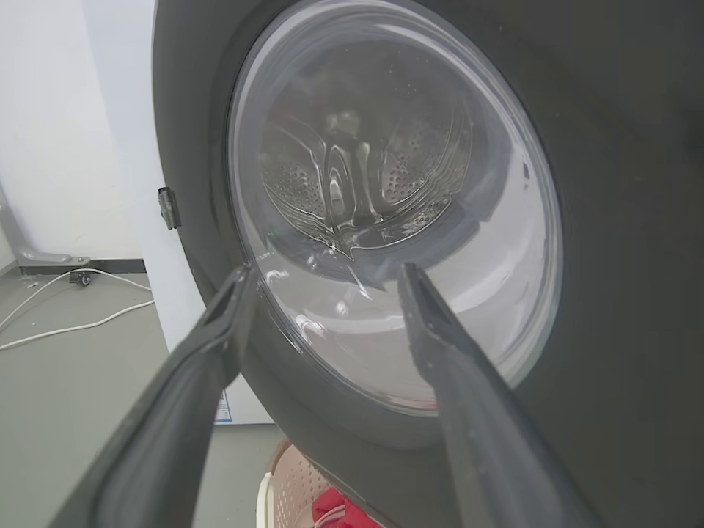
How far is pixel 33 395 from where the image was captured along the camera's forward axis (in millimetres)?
716

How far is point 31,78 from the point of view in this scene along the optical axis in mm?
816

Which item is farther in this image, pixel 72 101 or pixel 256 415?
pixel 72 101

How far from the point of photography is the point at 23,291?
1030 mm

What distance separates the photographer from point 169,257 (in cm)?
46.1

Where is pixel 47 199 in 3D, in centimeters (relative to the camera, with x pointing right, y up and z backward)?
(-88.2, 18.6, -98.0)

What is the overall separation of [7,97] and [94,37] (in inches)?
32.23

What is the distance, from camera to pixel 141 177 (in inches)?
15.99

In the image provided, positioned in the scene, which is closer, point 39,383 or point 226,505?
point 226,505

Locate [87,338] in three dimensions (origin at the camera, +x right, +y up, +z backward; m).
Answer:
(-0.666, -0.188, -0.873)

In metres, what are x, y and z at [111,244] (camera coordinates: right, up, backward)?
(-0.746, 0.060, -1.074)

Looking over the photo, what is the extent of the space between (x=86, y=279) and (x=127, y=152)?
0.897m

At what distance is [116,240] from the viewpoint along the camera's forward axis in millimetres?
1068

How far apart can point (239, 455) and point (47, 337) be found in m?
0.647

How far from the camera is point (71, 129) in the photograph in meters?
0.890

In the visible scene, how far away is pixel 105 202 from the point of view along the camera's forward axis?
1003mm

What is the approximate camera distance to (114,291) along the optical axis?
104.5 cm

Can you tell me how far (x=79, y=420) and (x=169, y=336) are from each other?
0.351m

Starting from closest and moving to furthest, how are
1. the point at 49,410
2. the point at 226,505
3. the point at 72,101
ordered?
the point at 226,505 < the point at 49,410 < the point at 72,101

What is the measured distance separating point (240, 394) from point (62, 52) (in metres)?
0.911

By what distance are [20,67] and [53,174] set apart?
10.85 inches

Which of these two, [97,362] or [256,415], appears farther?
[97,362]

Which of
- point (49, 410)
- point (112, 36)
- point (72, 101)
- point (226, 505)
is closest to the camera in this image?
point (112, 36)
